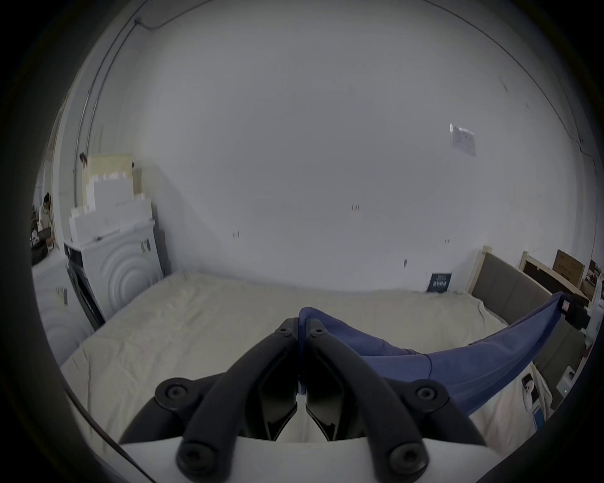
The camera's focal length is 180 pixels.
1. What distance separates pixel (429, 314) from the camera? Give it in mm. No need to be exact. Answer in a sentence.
The range from the camera to pixel (429, 314) is 692 mm.
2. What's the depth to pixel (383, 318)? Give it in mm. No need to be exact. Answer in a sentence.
Pixel (383, 318) sits 709 mm from the camera.
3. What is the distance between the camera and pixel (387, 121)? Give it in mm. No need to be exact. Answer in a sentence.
Along the camera's viewing axis, pixel (387, 121) is 699 mm out.
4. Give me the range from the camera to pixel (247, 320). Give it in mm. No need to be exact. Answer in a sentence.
As far as I can tell, pixel (247, 320) is 670 mm from the camera.
